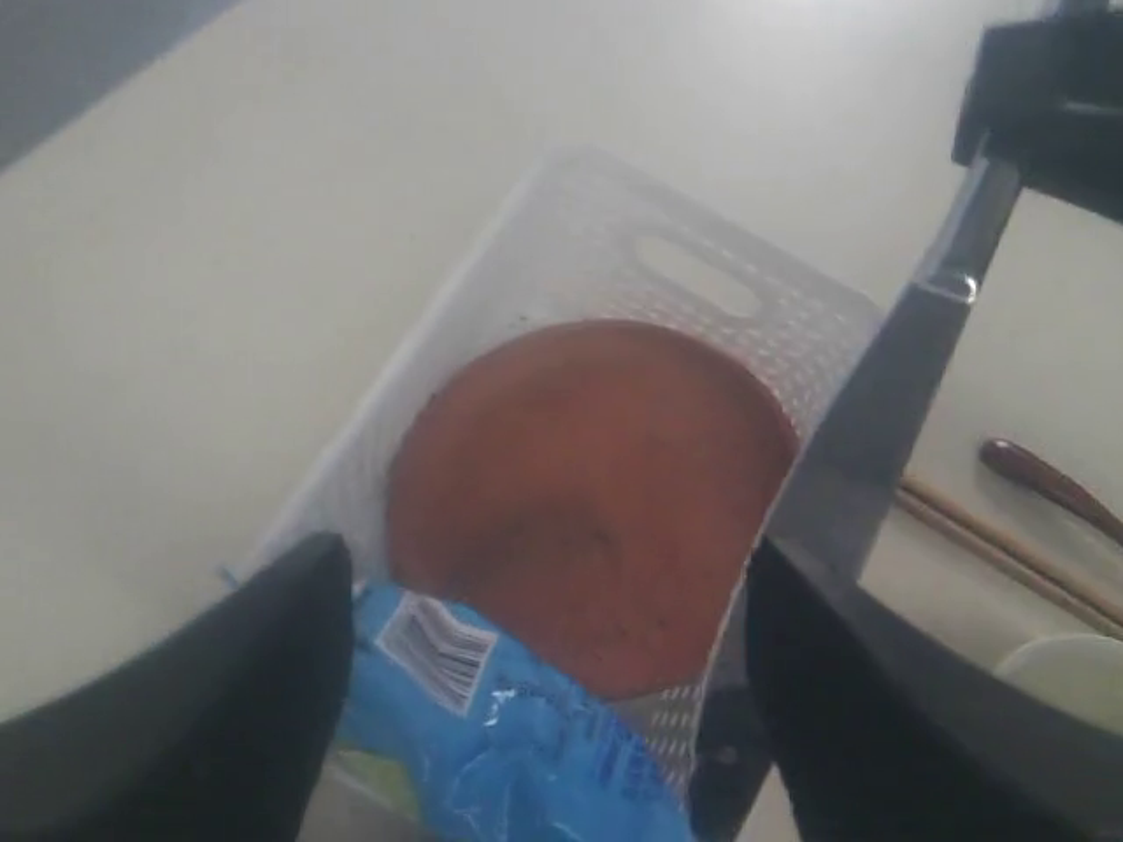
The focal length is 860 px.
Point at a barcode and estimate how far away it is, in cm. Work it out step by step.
Position in the image: (443, 649)
Endpoints: (386, 624), (480, 675)
Size in pixels = √((480 - 386)² + (675 - 624)²) = 107 px
Physical size ≈ 2.7 cm
Depth = focal length · physical size / size in pixels = 860 · 2.7 / 107 = 21.7 cm
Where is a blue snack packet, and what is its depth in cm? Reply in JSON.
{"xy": [513, 755], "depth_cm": 19.6}
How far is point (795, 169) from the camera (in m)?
0.481
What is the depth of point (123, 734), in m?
0.068
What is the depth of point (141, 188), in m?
0.385
